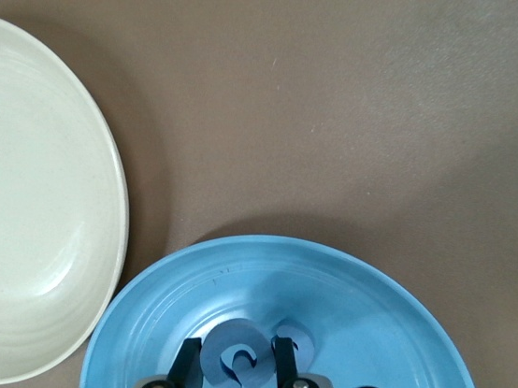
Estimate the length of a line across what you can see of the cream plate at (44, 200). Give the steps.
Real span ≈ 16.9 cm
Edges: (43, 45), (43, 370)
Apparent span = 370 - 45 = 325 px
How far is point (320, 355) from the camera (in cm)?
19.1
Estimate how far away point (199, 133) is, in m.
0.193
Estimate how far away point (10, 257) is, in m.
0.221
